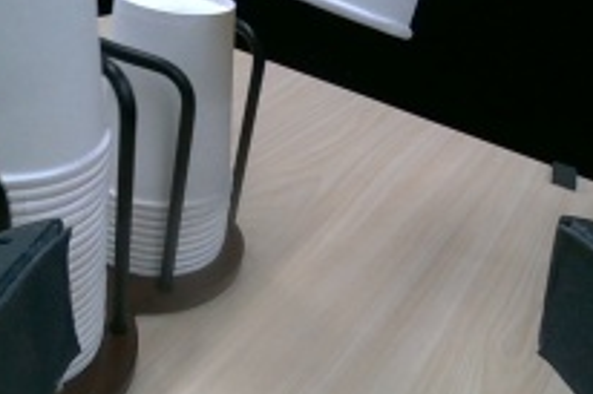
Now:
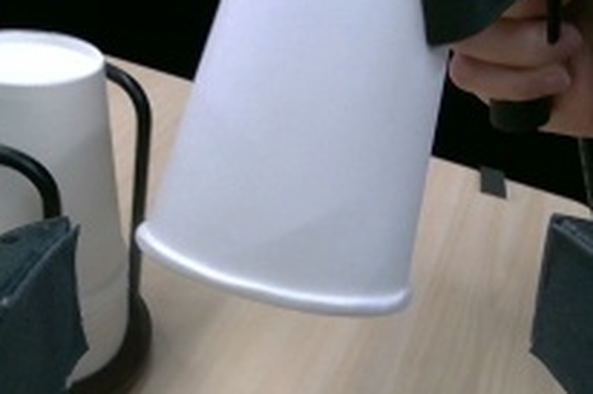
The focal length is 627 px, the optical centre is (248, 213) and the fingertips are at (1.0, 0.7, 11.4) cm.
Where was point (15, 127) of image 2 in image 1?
[165, 46]
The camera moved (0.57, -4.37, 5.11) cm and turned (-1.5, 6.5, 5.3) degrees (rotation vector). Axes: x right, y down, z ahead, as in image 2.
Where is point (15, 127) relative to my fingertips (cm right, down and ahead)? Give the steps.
Same point in image 1: (165, 46)
Lens distortion: small
Corrected for the turn = (165, 46) rotated by (1.5, -6.5, -5.3) degrees = (74, 36)
Disparity in y = 36 − 127 = -91 px
Pixels from centre = 36 − 213 = -177 px
Depth = (focal length × move down − pixels from centre × move ahead) ÷ disparity = (627 × (-4.37) − (-177) × 5.11) ÷ (-91) = (-2739.99 − (-904.47)) ÷ (-91) = -1835.52 ÷ (-91) = 20.2 cm
Right of the camera = (x − centre x) × depth ÷ focal length = (15 − 248) × 20.2 ÷ 627 = -7.5 cm
Down from the camera = (y − centre y) × depth ÷ focal length = (127 − 213) × 20.2 ÷ 627 = -2.8 cm
Offset = (right, down, depth) − fingertips = (-7.5, -2.8, 20.2) − (1.0, 0.7, 11.4) = (-8.5, -3.5, 8.8) cm
Between the fingers? no
